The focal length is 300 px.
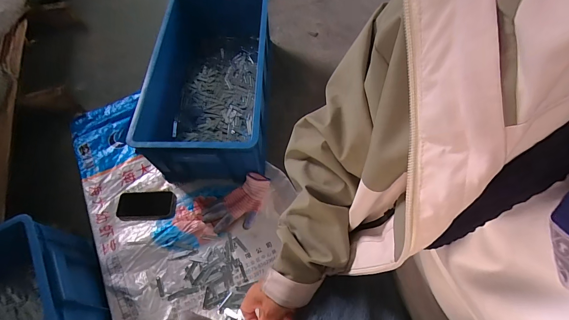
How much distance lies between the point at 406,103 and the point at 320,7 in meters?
1.12

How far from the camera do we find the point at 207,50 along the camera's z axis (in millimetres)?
1041

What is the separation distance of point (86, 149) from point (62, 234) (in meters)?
0.31

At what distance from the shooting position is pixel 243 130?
0.88 metres

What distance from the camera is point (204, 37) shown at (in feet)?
3.33

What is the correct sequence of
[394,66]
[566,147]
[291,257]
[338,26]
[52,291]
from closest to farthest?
[566,147] < [394,66] < [291,257] < [52,291] < [338,26]

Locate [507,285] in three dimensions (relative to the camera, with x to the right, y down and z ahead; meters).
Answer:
(0.147, 0.083, 0.197)

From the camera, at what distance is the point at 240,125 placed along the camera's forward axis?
35.10 inches

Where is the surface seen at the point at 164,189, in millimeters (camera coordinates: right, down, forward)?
(-337, 83, 837)

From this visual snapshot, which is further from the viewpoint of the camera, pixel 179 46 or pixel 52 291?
pixel 179 46

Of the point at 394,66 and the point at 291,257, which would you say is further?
the point at 291,257

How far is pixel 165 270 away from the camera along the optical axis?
2.435 ft

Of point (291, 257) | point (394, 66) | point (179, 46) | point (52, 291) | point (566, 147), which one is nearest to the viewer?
point (566, 147)

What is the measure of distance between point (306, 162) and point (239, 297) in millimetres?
480

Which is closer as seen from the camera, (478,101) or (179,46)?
(478,101)

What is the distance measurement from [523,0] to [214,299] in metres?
0.75

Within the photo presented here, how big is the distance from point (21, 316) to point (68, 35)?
41.04 inches

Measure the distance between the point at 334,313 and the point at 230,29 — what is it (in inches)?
37.46

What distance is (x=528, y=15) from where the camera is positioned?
12.3cm

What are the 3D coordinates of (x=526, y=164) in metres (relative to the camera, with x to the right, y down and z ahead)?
(0.126, 0.002, 0.156)

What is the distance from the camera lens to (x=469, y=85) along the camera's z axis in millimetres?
148

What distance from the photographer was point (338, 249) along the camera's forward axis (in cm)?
33.5

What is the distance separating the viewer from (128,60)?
1056 mm
